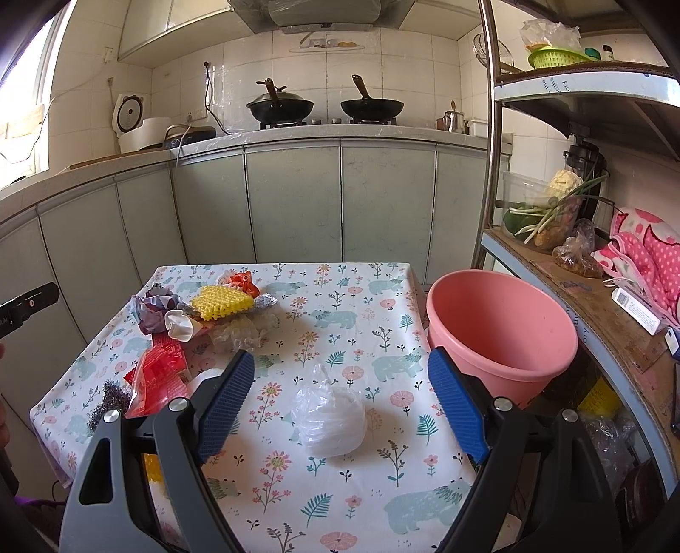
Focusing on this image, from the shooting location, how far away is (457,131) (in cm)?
109.4

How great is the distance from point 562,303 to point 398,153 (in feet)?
2.759

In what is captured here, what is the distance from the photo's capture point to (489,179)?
0.554 meters

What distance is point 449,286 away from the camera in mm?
365

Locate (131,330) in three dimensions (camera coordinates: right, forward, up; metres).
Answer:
(-0.331, 0.312, -0.078)

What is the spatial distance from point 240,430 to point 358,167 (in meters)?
0.985

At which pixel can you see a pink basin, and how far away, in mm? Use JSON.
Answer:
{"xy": [502, 332], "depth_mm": 381}

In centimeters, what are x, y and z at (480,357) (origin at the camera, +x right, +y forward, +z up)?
(13.7, 22.3, -7.5)

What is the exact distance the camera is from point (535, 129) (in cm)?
69.8

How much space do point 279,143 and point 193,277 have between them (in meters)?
0.715

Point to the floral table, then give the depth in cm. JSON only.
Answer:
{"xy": [361, 297], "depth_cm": 39.5}

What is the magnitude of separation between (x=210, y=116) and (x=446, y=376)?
6.024ft

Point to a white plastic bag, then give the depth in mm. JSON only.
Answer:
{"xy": [329, 418], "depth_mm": 170}

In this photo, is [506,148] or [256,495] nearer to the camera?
[256,495]

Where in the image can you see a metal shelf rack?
(595, 277)

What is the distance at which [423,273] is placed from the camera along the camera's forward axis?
1204mm

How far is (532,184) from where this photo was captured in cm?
40.8

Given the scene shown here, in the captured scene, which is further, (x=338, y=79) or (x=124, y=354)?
(x=338, y=79)

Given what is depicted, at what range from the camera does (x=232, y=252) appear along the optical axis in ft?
3.735

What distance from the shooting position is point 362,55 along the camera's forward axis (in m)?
1.132

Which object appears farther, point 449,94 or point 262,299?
point 449,94
